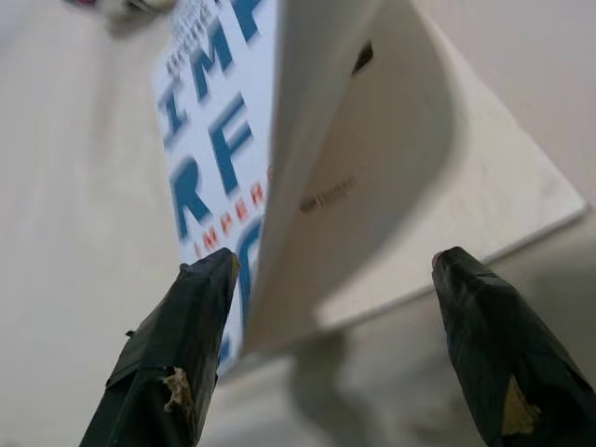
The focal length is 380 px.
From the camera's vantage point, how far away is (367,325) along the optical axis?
0.115m

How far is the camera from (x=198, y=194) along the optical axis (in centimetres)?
15.0

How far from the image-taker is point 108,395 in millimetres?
63

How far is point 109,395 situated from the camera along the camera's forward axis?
6.3 centimetres

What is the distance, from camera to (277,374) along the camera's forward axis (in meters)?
0.121

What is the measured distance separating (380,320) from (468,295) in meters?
0.037

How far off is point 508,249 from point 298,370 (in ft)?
0.239

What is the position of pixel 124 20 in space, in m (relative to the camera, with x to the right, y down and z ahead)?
(-0.139, -0.156, 0.294)

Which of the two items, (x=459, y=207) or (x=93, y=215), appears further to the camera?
(x=93, y=215)

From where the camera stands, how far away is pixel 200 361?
0.074 metres

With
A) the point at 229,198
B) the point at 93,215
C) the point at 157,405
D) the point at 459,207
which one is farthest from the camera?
the point at 93,215

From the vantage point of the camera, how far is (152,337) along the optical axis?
2.75 inches

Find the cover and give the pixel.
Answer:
(216,140)

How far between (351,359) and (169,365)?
0.066 metres

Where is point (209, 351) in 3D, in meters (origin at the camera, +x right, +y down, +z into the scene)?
(-0.019, 0.028, 0.079)

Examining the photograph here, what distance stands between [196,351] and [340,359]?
2.27 inches

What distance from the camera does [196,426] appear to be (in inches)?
2.74

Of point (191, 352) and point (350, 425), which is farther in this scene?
point (350, 425)
